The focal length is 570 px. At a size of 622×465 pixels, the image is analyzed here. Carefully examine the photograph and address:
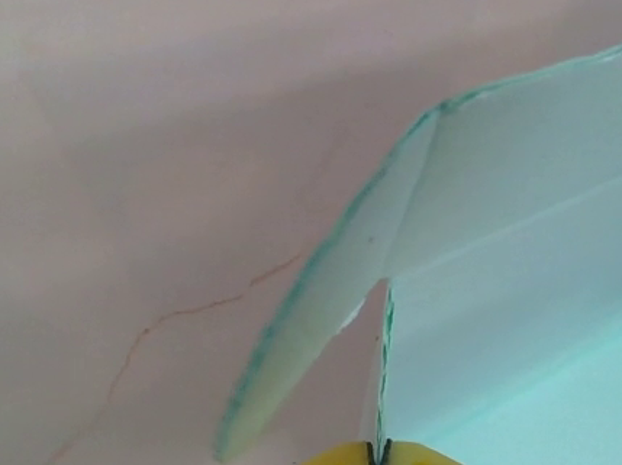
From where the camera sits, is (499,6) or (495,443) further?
(499,6)

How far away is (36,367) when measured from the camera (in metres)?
0.214

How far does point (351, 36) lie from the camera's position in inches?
12.25

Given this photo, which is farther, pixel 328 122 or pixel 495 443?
pixel 328 122

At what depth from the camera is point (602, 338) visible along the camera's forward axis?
0.698ft

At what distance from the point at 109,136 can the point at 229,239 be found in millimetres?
77

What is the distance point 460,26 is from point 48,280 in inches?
9.68

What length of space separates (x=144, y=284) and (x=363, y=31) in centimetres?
18.0

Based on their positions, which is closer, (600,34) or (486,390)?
(486,390)

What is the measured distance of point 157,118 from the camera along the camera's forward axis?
0.906ft

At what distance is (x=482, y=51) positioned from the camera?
0.311 m

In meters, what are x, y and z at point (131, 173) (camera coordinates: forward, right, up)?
(0.260, -0.078, 0.026)

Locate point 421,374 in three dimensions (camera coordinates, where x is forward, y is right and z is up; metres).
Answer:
(0.160, 0.032, -0.041)

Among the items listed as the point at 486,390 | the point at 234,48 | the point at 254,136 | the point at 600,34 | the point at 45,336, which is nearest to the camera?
the point at 486,390

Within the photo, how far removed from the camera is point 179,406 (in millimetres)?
208

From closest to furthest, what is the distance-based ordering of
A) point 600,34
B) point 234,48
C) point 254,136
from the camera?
1. point 254,136
2. point 234,48
3. point 600,34

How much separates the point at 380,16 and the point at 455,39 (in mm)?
44

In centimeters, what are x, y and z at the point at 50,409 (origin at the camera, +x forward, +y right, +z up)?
(20.6, -9.1, -6.2)

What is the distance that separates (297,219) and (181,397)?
0.287 ft

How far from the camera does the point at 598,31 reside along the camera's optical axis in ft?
1.067

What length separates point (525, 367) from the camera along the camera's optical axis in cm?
19.5

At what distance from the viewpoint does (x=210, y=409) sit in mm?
208

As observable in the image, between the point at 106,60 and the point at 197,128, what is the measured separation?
0.203 ft
